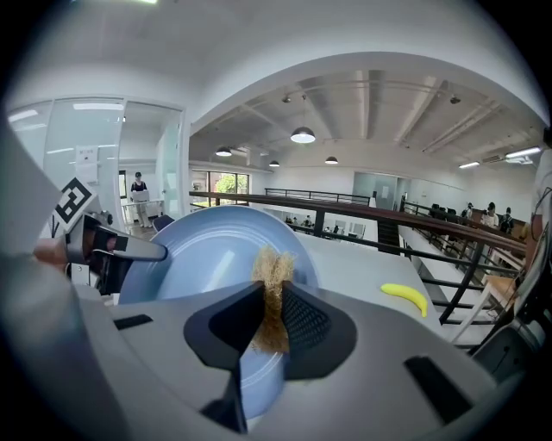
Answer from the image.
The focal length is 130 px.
**Question:** Estimate how far the surface at (217, 117) lies from the surface at (339, 133) in the physical scene. [metres] Tell me briefly.
**Answer:** Approximately 5.40 metres.

**Question:** Estimate how far the surface at (333, 208) lies from the surface at (303, 164) in the physical scene. [metres] Tell me briefly.
**Answer:** Approximately 6.50 metres.

**Question:** Estimate how far the surface at (287, 156) lies from the surface at (192, 163) in the physical scene. [metres] Tell me briefly.
**Answer:** Approximately 4.81 metres.

**Question:** Relative to the camera, is the surface at (192, 163) nearer than the surface at (333, 208)?
**Answer:** nope

**Question:** Can you tell how far the surface at (287, 156) is from the camera, in metres? Tell me briefly.
**Answer:** Depth: 6.86 metres.

**Question:** How much larger is the depth of the surface at (303, 164) than that of the surface at (339, 133), in metres? Tell me briefly.
**Answer:** Something like 1.75 metres.

